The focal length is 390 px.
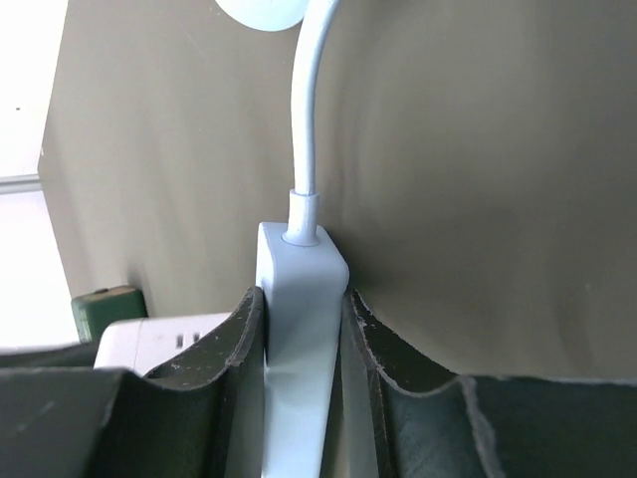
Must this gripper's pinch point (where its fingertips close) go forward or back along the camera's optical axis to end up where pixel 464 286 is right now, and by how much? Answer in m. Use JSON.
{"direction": "back", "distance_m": 0.029}

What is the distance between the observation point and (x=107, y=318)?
14.62 inches

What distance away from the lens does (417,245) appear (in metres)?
0.13

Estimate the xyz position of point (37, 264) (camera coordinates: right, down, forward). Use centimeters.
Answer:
(-60.6, 4.7, 83.1)

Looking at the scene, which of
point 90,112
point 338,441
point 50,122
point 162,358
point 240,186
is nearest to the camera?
point 162,358

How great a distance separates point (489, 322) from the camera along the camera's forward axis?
0.381ft

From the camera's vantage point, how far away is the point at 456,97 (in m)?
0.11

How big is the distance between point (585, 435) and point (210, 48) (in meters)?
0.22

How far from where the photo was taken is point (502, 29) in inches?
3.85

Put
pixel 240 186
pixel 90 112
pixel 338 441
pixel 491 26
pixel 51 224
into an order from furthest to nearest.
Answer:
pixel 51 224 > pixel 90 112 > pixel 240 186 > pixel 338 441 > pixel 491 26

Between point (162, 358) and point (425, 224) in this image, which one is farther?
point (162, 358)

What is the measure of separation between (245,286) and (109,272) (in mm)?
335

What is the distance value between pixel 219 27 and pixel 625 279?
19.7 centimetres

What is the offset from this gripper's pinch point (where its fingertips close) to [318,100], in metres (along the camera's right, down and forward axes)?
(0.004, -0.075, 0.002)

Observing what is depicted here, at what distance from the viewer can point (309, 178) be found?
133 millimetres

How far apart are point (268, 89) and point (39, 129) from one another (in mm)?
673

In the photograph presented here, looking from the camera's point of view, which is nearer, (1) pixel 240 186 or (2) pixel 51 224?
(1) pixel 240 186

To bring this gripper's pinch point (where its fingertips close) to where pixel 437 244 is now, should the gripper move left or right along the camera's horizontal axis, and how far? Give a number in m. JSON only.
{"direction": "right", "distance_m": 0.042}

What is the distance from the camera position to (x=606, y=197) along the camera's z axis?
0.290 ft

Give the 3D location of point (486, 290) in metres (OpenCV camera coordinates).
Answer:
(0.050, 0.014, 0.115)

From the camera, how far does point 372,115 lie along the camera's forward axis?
0.438ft

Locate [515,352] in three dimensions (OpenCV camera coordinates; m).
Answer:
(0.057, 0.032, 0.112)

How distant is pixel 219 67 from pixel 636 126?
7.11 inches

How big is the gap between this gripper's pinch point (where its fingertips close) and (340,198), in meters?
0.04

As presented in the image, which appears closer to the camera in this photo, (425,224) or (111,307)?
(425,224)

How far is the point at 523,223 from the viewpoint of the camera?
10.3 cm

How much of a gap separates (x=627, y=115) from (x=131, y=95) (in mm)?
320
